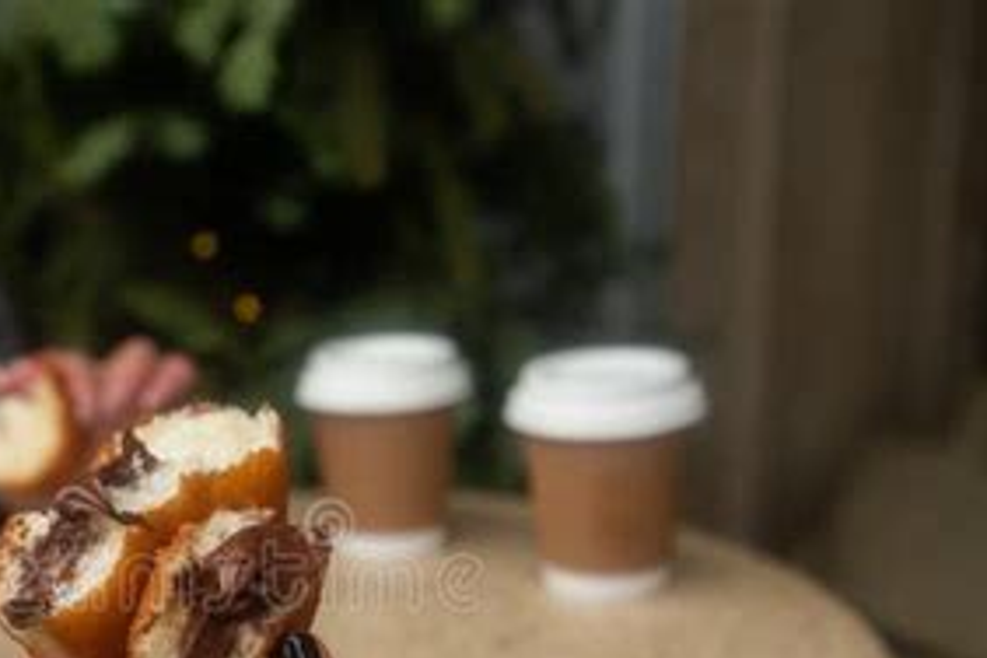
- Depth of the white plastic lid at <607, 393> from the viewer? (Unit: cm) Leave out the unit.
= 117.9
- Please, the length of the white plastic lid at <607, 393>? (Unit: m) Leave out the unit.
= 0.082
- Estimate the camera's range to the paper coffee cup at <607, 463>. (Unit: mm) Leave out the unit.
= 1184
